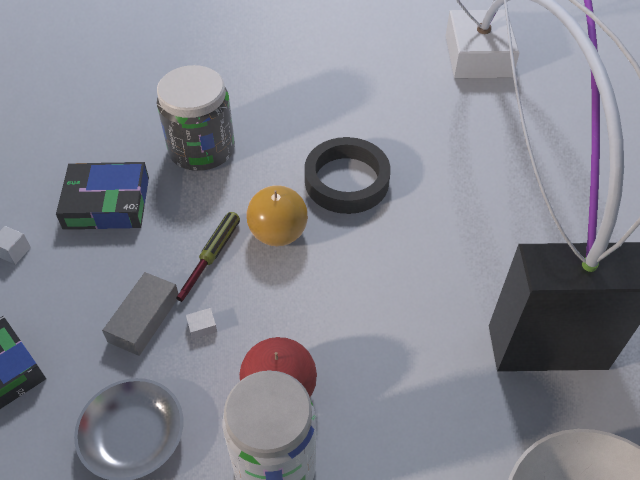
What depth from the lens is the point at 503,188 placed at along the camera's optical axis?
0.866m

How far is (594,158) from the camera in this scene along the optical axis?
0.620 meters

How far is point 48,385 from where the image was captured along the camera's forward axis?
70.9 centimetres

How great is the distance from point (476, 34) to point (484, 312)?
0.414 meters

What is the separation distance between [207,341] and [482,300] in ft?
0.959

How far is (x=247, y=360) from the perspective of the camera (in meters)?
0.663

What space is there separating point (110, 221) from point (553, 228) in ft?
1.656

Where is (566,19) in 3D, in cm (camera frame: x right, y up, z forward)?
(23.1, 20.7, 67.8)

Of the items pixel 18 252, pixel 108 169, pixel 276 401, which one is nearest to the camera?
pixel 276 401

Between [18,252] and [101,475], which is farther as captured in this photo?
[18,252]

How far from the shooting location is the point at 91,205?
81.0cm

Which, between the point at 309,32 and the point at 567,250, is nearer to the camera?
the point at 567,250

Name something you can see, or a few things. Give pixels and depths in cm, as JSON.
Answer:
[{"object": "bowl", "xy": [128, 429], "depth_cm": 67.7}, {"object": "box", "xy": [103, 196], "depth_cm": 81.9}]

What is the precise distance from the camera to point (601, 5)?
3.574 ft

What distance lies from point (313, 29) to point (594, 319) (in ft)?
2.012

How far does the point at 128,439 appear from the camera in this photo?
67.1cm

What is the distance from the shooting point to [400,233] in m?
0.824

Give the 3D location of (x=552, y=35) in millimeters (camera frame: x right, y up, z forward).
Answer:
(336, 296, 1045)
